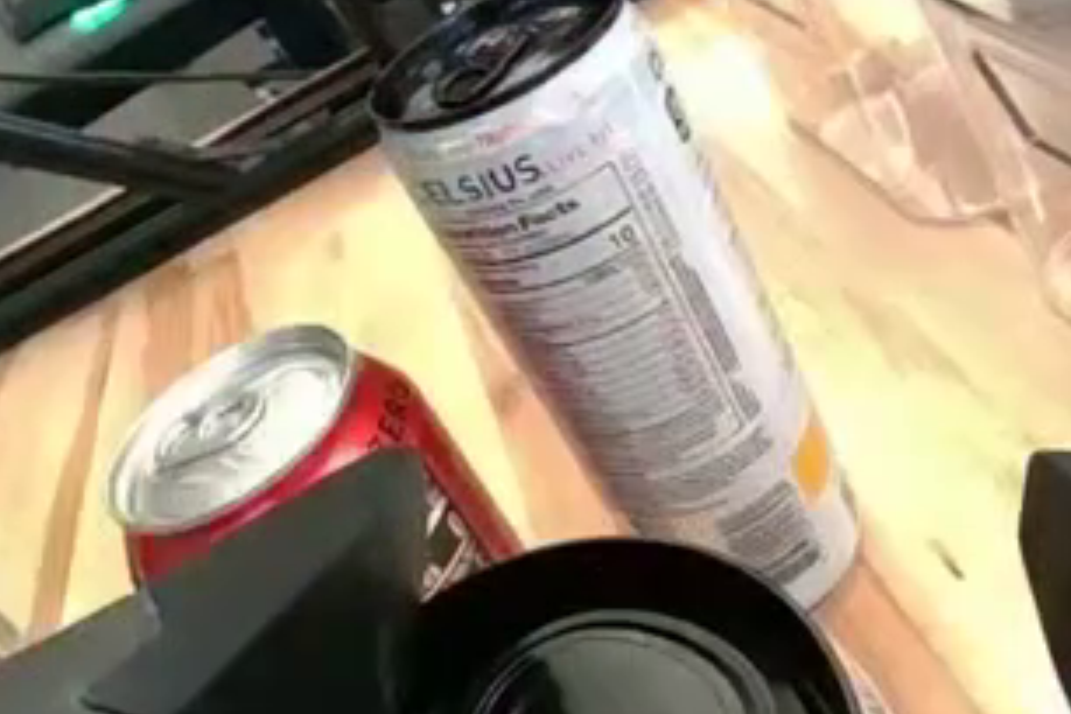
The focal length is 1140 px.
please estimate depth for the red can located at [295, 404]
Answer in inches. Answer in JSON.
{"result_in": 8.5}
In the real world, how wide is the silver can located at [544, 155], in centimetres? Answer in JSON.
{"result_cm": 5.1}
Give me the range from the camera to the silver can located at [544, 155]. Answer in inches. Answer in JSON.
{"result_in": 8.1}
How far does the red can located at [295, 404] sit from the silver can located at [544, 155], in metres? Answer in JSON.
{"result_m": 0.068}
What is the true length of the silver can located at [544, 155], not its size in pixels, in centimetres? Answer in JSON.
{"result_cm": 15.9}
